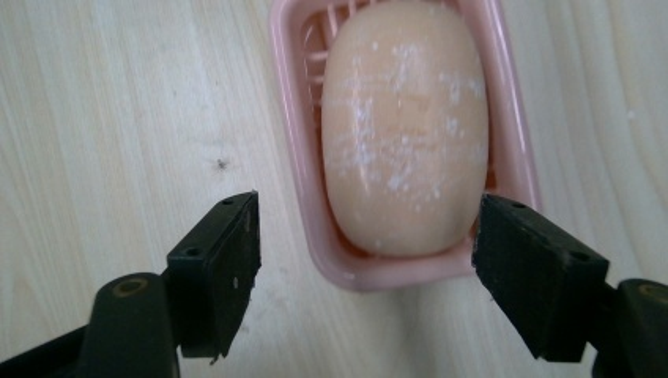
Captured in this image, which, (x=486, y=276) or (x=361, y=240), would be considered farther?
(x=361, y=240)

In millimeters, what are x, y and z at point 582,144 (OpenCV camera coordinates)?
(110, -20, 151)

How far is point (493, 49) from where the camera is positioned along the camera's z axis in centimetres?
12.8

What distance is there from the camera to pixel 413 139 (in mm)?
114

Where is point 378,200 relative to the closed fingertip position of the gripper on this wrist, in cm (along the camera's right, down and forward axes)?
(0.7, -0.2, 0.4)

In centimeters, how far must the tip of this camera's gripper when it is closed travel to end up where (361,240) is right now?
1.6

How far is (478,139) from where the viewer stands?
0.115 meters

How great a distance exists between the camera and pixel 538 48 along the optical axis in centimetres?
15.2

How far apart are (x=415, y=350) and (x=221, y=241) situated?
0.121 meters

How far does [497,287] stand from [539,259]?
1.8 cm

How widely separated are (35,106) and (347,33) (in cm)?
16.3

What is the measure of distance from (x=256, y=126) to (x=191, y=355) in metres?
0.112

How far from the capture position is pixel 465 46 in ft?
0.386

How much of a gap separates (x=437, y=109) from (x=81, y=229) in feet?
0.575

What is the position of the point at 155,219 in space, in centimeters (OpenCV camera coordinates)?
(-8.7, 1.5, 16.6)

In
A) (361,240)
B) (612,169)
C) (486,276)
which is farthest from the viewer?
(612,169)

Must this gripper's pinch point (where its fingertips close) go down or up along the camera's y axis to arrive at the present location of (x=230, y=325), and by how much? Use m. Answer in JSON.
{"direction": "down", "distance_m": 0.024}

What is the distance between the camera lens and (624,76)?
15.0 centimetres

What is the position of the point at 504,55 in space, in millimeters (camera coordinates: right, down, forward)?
(64, -49, 127)

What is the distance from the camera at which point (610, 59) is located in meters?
0.150

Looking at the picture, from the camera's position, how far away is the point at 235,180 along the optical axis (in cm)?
16.3

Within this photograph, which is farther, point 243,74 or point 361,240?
point 243,74

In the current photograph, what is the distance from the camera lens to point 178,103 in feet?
0.543

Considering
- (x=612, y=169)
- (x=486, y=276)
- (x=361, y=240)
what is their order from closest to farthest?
(x=486, y=276) → (x=361, y=240) → (x=612, y=169)

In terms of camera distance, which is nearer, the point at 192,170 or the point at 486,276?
the point at 486,276

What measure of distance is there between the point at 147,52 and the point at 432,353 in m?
0.197

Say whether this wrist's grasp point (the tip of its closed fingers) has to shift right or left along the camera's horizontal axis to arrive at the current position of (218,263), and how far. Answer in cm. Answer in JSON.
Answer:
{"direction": "left", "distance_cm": 3.2}
